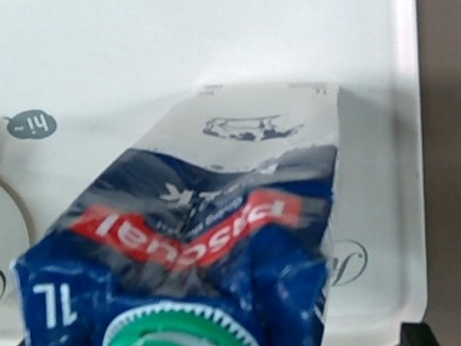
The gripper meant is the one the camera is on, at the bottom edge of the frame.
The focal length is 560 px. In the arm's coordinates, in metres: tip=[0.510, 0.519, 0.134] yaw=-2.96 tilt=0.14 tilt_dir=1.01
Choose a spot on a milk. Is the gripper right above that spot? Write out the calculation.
Milk: pixel (192, 290)
Going straight down, the gripper lands at: (279, 189)
Offset right in the image ≈ 0.001 m
Offset up in the image ≈ 0.045 m, ignoring height (the point only appears below the landing spot because of the viewpoint)
Image right, in the arm's axes = (cos(yaw), sin(yaw)) = (cos(-2.96), sin(-2.96)) = (-0.984, -0.181)
Image up, in the arm's axes = (-sin(yaw), cos(yaw)) = (0.181, -0.984)
Move = offset right * image right + offset up * image up = 0.001 * (-0.984, -0.181) + 0.045 * (0.181, -0.984) = (0.007, -0.044) m
New position = tip + move = (0.510, 0.519) + (0.007, -0.044) = (0.517, 0.475) m
Distance to move = sqrt(0.007^2 + (-0.044)^2) = 0.045 m
Lined up (within 0.02 m)? 0.045 >= 0.02, so no
